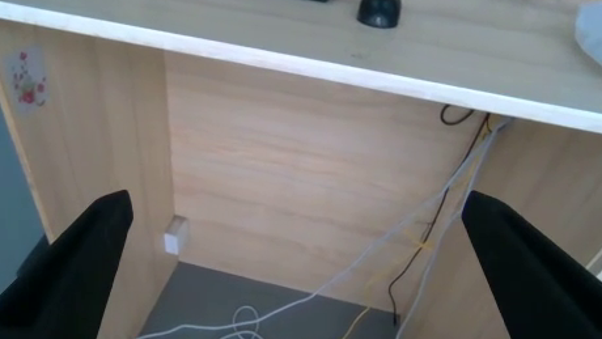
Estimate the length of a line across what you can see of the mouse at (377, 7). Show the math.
Actual size ≈ 4.6 cm
Edges: (360, 3), (399, 13)
Size in pixels = √((399 − 360)² + (13 − 3)²) = 40 px
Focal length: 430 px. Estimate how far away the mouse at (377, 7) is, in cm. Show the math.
Depth = focal length × actual size / size in pixels = 430 × 4.6 / 40 = 49.4 cm
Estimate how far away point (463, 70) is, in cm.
39.7
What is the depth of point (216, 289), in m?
1.315
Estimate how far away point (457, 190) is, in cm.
96.7
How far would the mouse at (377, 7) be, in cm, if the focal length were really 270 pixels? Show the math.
Depth = focal length × actual size / size in pixels = 270 × 4.6 / 40 = 31.1 cm
